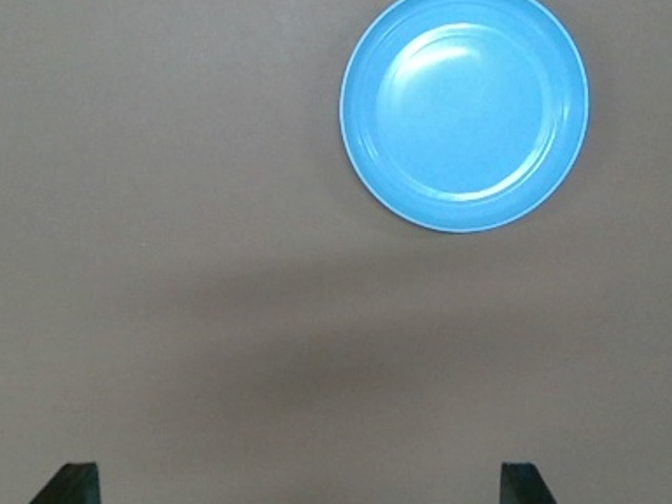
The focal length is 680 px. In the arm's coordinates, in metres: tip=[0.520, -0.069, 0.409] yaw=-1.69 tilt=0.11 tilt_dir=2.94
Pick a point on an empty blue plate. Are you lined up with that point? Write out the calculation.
Empty blue plate: at (462, 107)
Spot straight below the gripper: (337, 197)
Gap right in the picture ~ 0.103 m
Gap up in the picture ~ 0.072 m
Picture right, in the arm's axes = (cos(yaw), sin(yaw)) = (cos(-1.69), sin(-1.69)) = (-0.119, -0.993)
Picture up, in the arm's axes = (-sin(yaw), cos(yaw)) = (0.993, -0.119)
Move = gap right * picture right + gap up * picture up = 0.103 * (-0.119, -0.993) + 0.072 * (0.993, -0.119) = (0.059, -0.111) m
New position = tip + move = (0.520, -0.069) + (0.059, -0.111) = (0.579, -0.180) m
Length of the move = sqrt(0.059**2 + (-0.111)**2) = 0.126 m
Lined up (within 0.02 m)? 0.126 >= 0.02, so no
